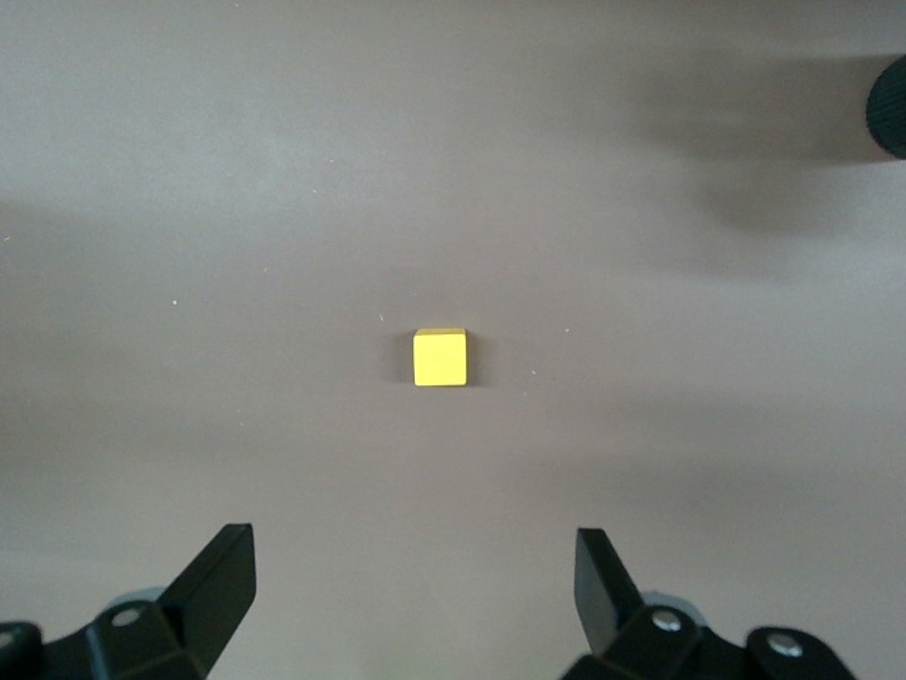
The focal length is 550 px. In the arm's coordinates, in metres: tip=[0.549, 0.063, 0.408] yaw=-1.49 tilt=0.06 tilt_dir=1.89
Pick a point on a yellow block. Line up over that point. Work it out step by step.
Yellow block: at (439, 347)
Where the gripper would land: (462, 355)
Gap right in the image ≈ -0.021 m
Gap up in the image ≈ 0.008 m
Image right, in the arm's axes = (cos(yaw), sin(yaw)) = (cos(-1.49), sin(-1.49)) = (0.081, -0.997)
Image up, in the arm's axes = (-sin(yaw), cos(yaw)) = (0.997, 0.081)
Move = gap right · image right + gap up · image up = -0.021 · (0.081, -0.997) + 0.008 · (0.997, 0.081) = (0.006, 0.022) m
Goal = tip + move = (0.549, 0.063) + (0.006, 0.022) = (0.555, 0.085) m
Distance to move = √(0.006² + 0.022²) = 0.023 m
Lined up already (within 0.02 m)? 0.023 ≥ 0.02, so no
